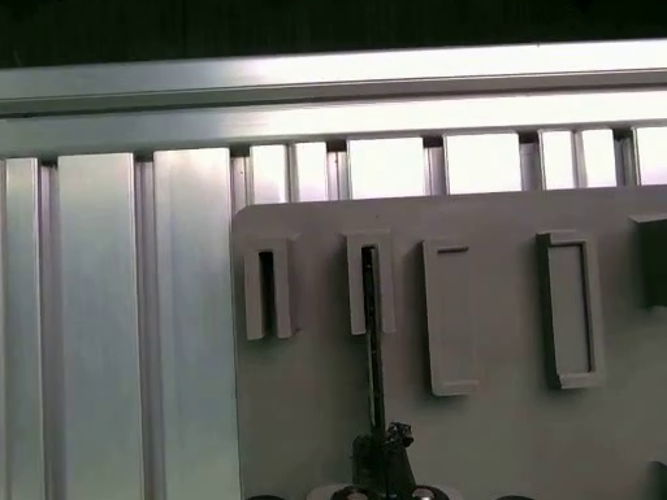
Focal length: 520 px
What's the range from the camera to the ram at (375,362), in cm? approximately 18cm
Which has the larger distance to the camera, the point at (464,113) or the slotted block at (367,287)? the point at (464,113)
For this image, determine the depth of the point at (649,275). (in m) approximately 0.20m
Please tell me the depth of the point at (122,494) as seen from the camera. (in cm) approximately 21cm
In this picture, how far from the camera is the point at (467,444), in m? approximately 0.20m
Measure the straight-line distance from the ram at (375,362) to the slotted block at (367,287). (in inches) approximately 1in
